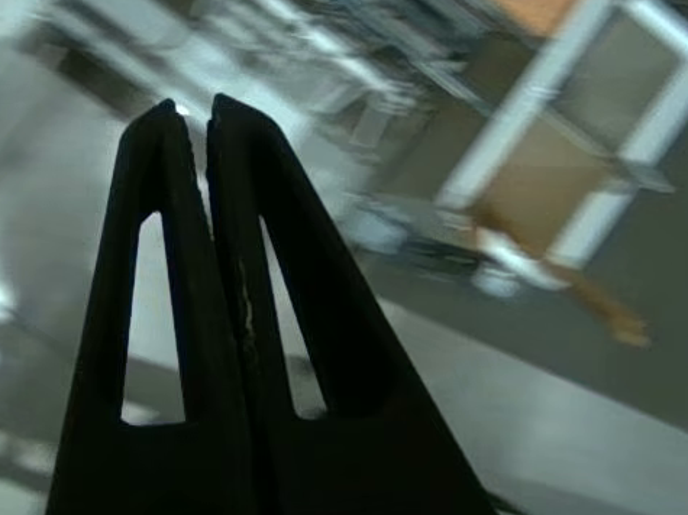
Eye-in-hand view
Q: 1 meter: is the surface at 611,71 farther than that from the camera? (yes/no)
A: no
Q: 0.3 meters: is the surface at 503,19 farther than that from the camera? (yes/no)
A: yes
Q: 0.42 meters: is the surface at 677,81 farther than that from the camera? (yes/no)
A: yes
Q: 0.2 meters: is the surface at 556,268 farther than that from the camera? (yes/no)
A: yes
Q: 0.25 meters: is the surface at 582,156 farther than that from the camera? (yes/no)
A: yes
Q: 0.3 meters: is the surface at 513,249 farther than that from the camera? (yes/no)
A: yes
